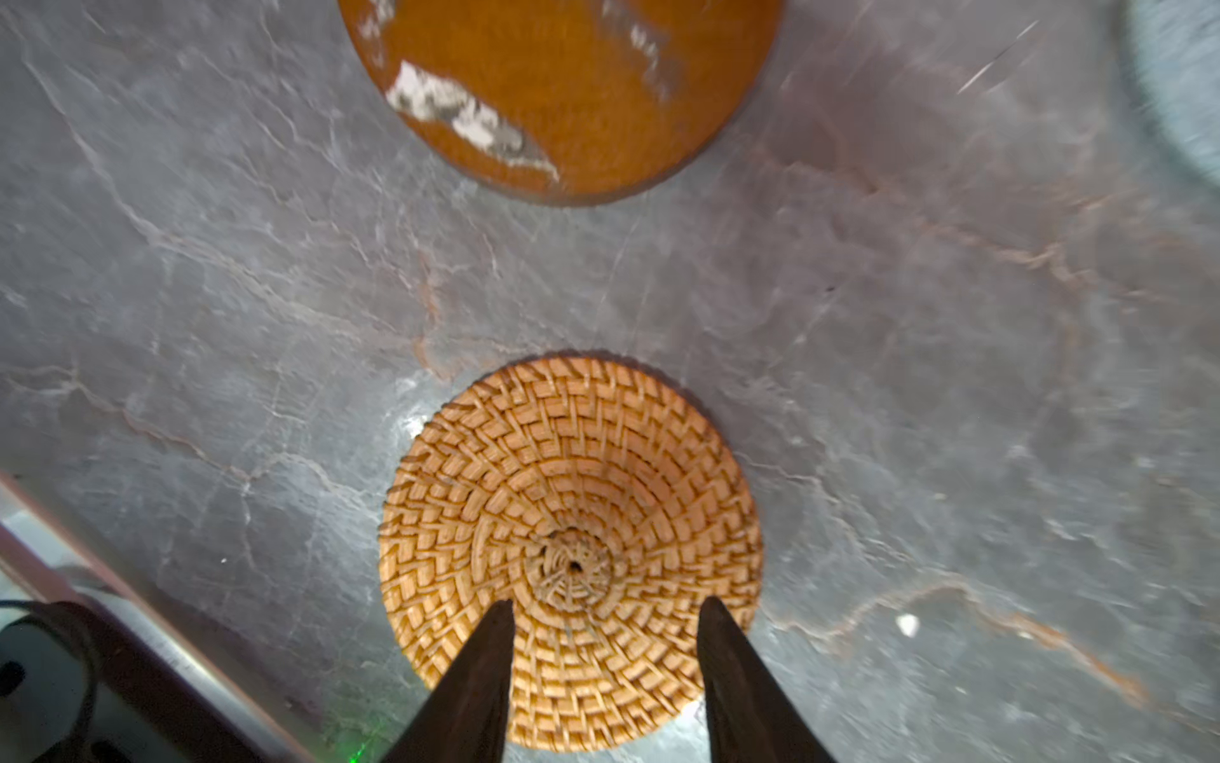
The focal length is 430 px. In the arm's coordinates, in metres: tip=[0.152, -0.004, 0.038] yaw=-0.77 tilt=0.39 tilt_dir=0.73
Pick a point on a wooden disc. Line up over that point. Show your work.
Wooden disc: at (560, 92)
Going straight down, the gripper lands at: (598, 561)
Error right in the image: about -0.010 m
Error up in the image: about 0.115 m
Image right, in the arm's axes = (cos(yaw), sin(yaw)) = (cos(-0.77), sin(-0.77)) = (0.718, -0.696)
Image up, in the arm's axes = (-sin(yaw), cos(yaw)) = (0.696, 0.718)
Move = error right * image right + error up * image up = -0.010 * (0.718, -0.696) + 0.115 * (0.696, 0.718) = (0.073, 0.090) m
Target = tip + move = (0.152, -0.004) + (0.073, 0.090) = (0.225, 0.086) m
Length of the move = sqrt(0.073^2 + 0.090^2) = 0.116 m
Already lined up (within 0.02 m)? 0.116 >= 0.02, so no
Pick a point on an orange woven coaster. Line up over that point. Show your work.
Orange woven coaster: at (572, 555)
Going straight down, the gripper lands at: (598, 561)
Error right in the image: about -0.008 m
Error up in the image: about 0.002 m
Image right, in the arm's axes = (cos(yaw), sin(yaw)) = (cos(-0.77), sin(-0.77)) = (0.718, -0.696)
Image up, in the arm's axes = (-sin(yaw), cos(yaw)) = (0.696, 0.718)
Move = error right * image right + error up * image up = -0.008 * (0.718, -0.696) + 0.002 * (0.696, 0.718) = (-0.004, 0.007) m
Target = tip + move = (0.152, -0.004) + (-0.004, 0.007) = (0.148, 0.003) m
Length of the move = sqrt((-0.004)^2 + 0.007^2) = 0.008 m
Already lined up (within 0.02 m)? 0.008 < 0.02, so yes
